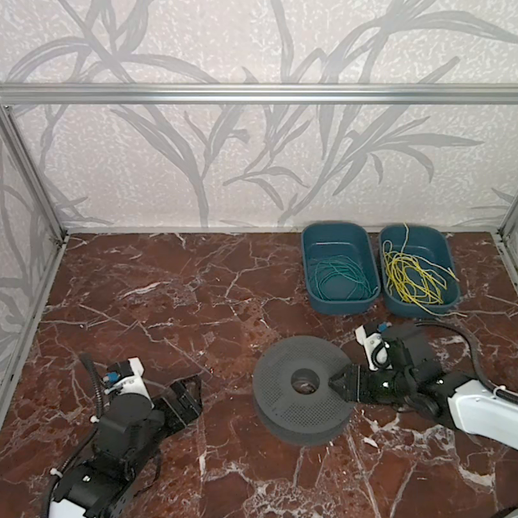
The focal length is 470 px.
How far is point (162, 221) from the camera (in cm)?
126.0
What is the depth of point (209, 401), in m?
0.936
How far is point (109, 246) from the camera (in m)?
1.206
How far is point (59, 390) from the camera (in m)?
0.955
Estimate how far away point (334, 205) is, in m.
1.230
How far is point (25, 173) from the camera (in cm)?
109.1
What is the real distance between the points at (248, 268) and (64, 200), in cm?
50.1
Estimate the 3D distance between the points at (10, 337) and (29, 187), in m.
0.355
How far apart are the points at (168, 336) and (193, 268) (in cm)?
20.0
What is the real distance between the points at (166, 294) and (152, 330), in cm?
10.1
